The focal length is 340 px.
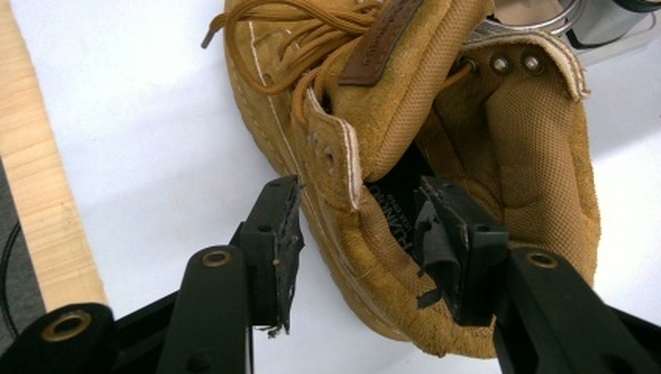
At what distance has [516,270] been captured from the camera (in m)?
0.068

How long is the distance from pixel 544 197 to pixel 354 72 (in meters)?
0.082

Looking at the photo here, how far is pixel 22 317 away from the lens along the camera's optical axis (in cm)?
78.9

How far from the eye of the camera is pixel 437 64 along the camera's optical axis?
9.6 cm

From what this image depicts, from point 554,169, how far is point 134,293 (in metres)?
0.251

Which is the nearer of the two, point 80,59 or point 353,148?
point 353,148

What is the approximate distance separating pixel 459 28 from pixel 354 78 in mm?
35

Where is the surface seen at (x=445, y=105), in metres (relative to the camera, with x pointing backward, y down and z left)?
(-0.181, -0.044, -0.061)

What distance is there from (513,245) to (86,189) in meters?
0.267

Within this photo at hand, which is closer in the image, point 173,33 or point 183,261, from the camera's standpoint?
point 183,261

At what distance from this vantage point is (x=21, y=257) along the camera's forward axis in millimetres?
806

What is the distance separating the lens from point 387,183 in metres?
0.208

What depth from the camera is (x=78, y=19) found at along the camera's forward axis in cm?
25.8

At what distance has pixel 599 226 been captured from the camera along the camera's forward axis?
11.6cm

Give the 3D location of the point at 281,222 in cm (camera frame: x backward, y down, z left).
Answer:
(-7.9, 0.8, 1.1)

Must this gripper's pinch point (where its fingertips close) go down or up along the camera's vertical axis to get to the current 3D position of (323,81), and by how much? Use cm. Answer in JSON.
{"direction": "up", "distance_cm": 5.3}

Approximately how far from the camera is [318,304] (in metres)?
0.237

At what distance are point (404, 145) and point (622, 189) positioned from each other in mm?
282

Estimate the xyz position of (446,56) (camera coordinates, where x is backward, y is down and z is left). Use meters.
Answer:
(-0.097, -0.037, -0.033)

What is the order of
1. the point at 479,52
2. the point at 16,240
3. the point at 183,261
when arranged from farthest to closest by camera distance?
the point at 16,240 → the point at 183,261 → the point at 479,52

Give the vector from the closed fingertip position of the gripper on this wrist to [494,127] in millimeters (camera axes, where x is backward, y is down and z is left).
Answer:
(-29, -33, -60)

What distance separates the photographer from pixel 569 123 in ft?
0.379

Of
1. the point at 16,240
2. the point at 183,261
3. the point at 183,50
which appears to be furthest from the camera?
the point at 16,240

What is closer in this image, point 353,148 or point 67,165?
point 353,148

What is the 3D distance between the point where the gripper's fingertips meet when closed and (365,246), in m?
0.013

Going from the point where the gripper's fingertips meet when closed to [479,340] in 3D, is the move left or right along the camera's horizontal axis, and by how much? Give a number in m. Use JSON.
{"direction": "right", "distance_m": 0.030}

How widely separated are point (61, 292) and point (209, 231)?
114 mm
